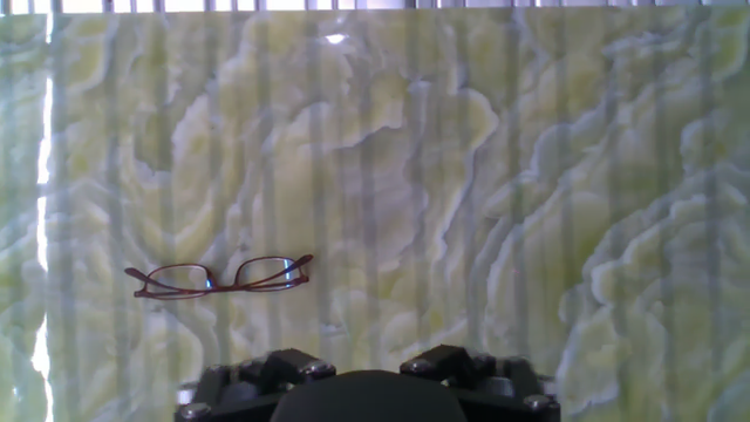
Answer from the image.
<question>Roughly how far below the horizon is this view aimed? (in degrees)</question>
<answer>88°</answer>
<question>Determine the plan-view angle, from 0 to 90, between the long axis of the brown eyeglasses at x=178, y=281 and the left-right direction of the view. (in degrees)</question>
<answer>4°</answer>
